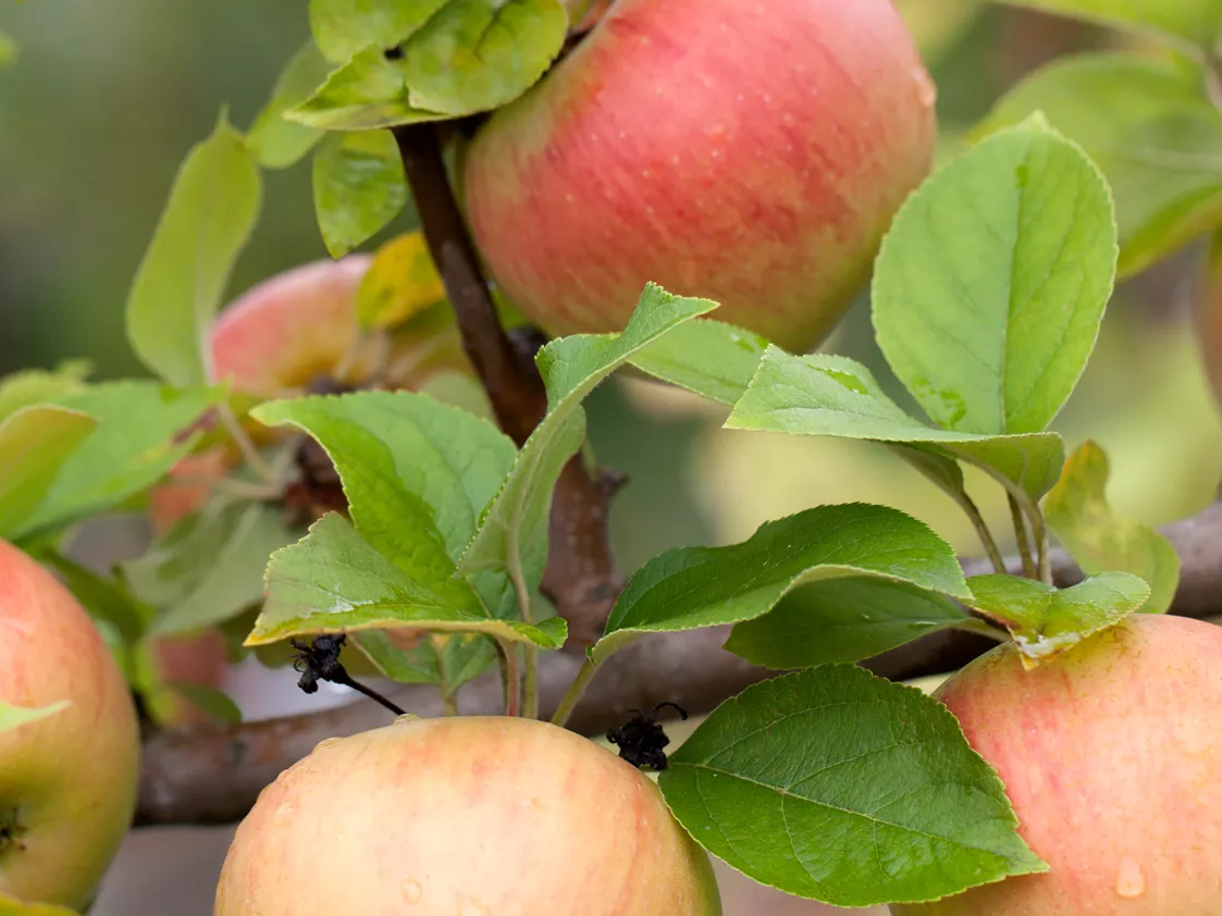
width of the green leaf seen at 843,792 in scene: 3.4 centimeters
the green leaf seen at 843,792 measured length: 5.7 centimeters
